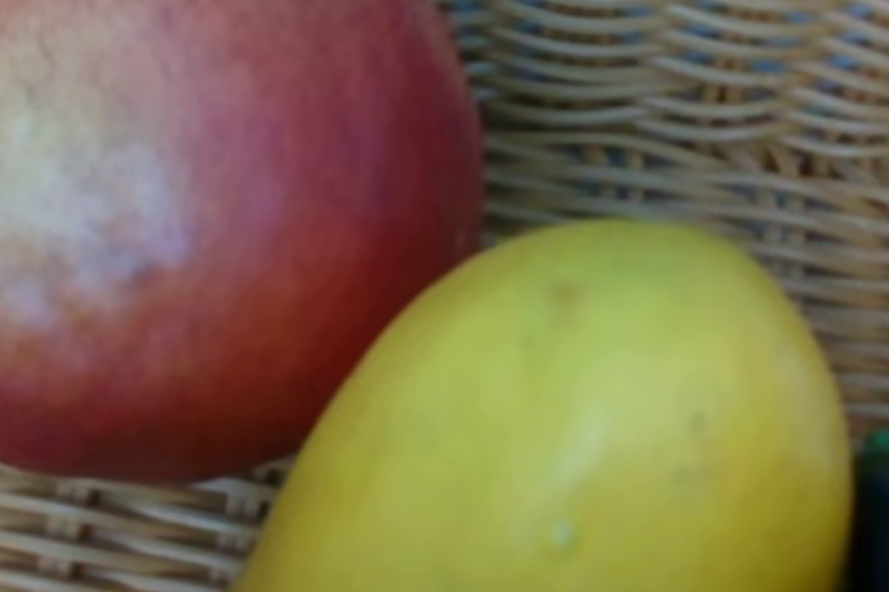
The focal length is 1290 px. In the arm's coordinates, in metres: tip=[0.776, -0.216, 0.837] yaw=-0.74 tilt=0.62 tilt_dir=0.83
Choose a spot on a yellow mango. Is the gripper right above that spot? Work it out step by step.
Yellow mango: pixel (556, 484)
Spot straight below the gripper: (397, 534)
Gap right in the picture ≈ 0.012 m
Gap up in the picture ≈ 0.004 m
Picture right, in the arm's axes = (cos(yaw), sin(yaw)) = (cos(-0.74), sin(-0.74)) = (0.738, -0.674)
Picture up, in the arm's axes = (-sin(yaw), cos(yaw)) = (0.674, 0.738)
Move = gap right · picture right + gap up · picture up = 0.012 · (0.738, -0.674) + 0.004 · (0.674, 0.738) = (0.012, -0.005) m
Goal = tip + move = (0.776, -0.216) + (0.012, -0.005) = (0.788, -0.221) m
Distance to move = √(0.012² + (-0.005)²) = 0.013 m
Lined up (within 0.02 m)? 0.013 < 0.02, so yes
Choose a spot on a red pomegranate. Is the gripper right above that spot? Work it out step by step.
Red pomegranate: pixel (143, 166)
Spot straight below the gripper: (397, 534)
Gap right in the picture ≈ -0.026 m
Gap up in the picture ≈ 0.037 m
Picture right, in the arm's axes = (cos(yaw), sin(yaw)) = (cos(-0.74), sin(-0.74)) = (0.738, -0.674)
Picture up, in the arm's axes = (-sin(yaw), cos(yaw)) = (0.674, 0.738)
Move = gap right · picture right + gap up · picture up = -0.026 · (0.738, -0.674) + 0.037 · (0.674, 0.738) = (0.006, 0.045) m
Goal = tip + move = (0.776, -0.216) + (0.006, 0.045) = (0.782, -0.171) m
Distance to move = √(0.006² + 0.045²) = 0.045 m
Lined up (within 0.02 m)? 0.045 ≥ 0.02, so no
